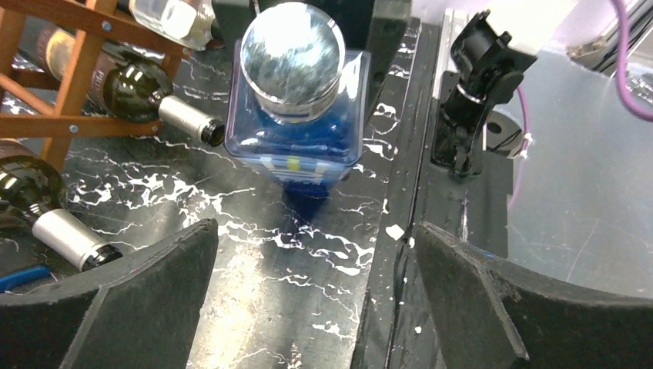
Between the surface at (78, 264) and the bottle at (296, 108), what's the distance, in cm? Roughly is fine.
25
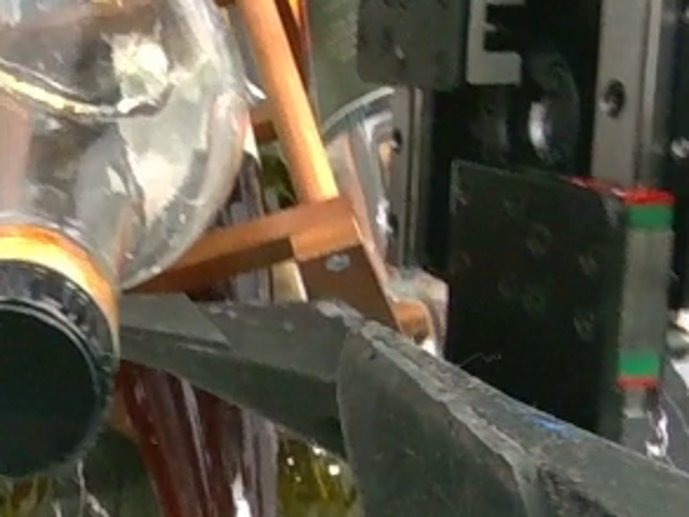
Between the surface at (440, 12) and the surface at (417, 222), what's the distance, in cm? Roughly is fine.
5
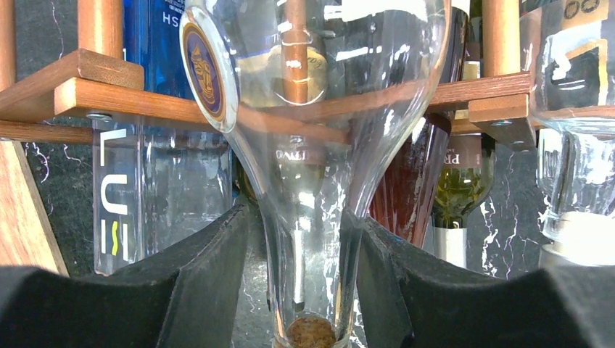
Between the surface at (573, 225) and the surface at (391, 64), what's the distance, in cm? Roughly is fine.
13
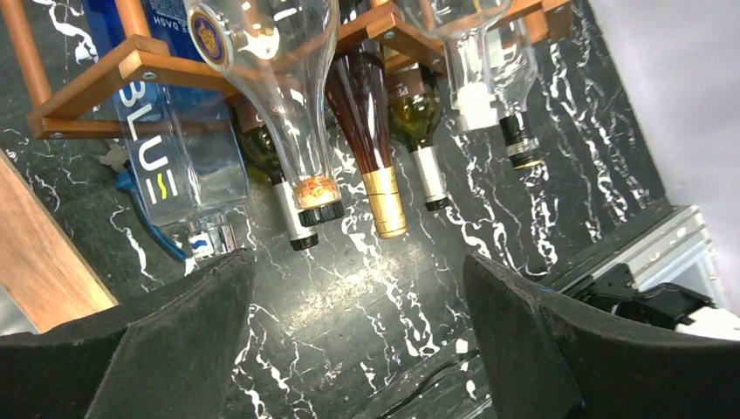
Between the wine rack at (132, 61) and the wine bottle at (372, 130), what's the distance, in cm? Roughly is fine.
18
